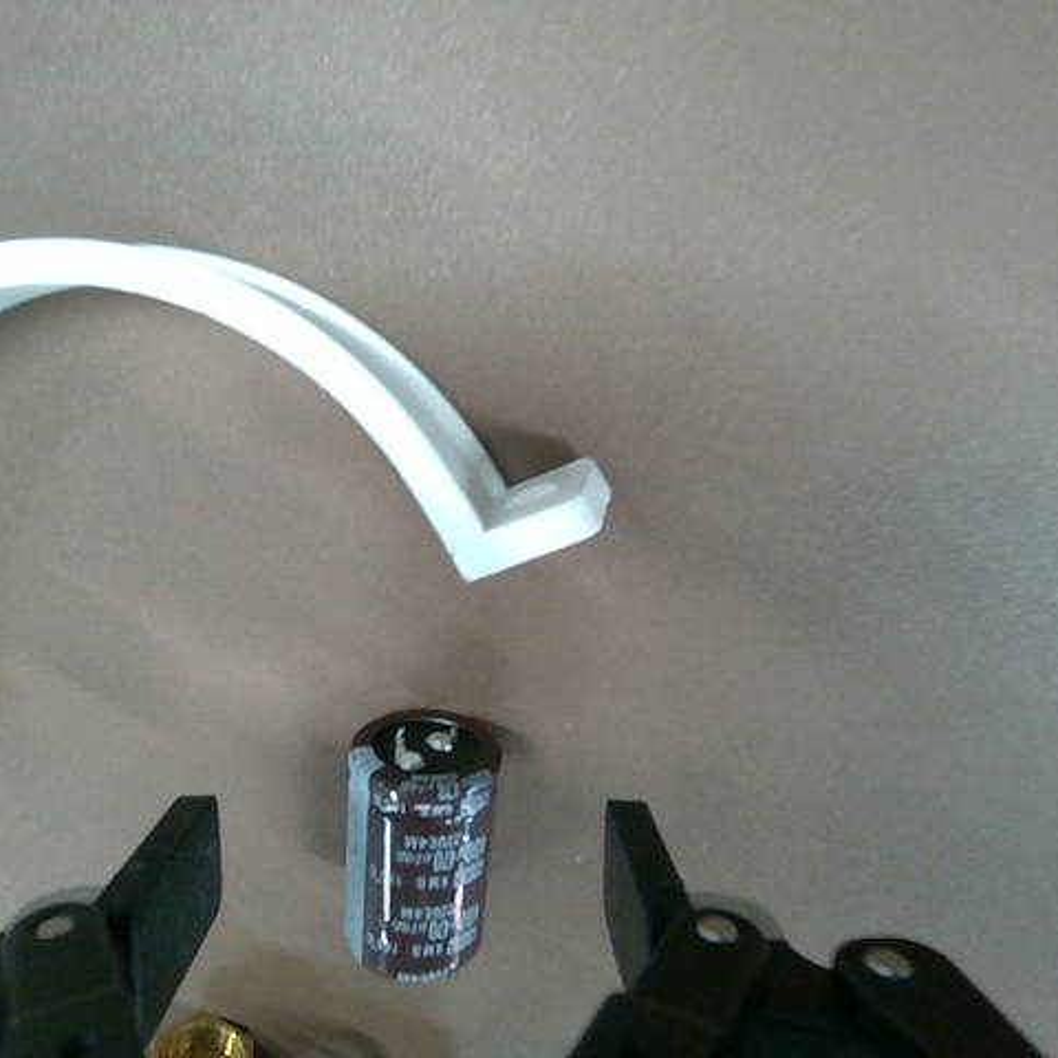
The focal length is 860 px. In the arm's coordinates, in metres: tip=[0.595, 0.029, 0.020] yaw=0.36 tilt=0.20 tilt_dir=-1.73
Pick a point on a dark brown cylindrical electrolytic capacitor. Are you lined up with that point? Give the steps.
Dark brown cylindrical electrolytic capacitor: pixel (424, 770)
Where the gripper would land: (409, 861)
Gap right in the image ~ 0.003 m
Gap up in the image ~ 0.018 m
Image right, in the arm's axes = (cos(yaw), sin(yaw)) = (cos(0.36), sin(0.36)) = (0.936, 0.352)
Image up, in the arm's axes = (-sin(yaw), cos(yaw)) = (-0.352, 0.936)
Move = gap right * image right + gap up * image up = 0.003 * (0.936, 0.352) + 0.018 * (-0.352, 0.936) = (-0.004, 0.018) m
New position = tip + move = (0.595, 0.029) + (-0.004, 0.018) = (0.591, 0.047) m
Length of the move = sqrt((-0.004)**2 + 0.018**2) = 0.018 m
Lined up (within 0.02 m)? 0.018 < 0.02, so yes
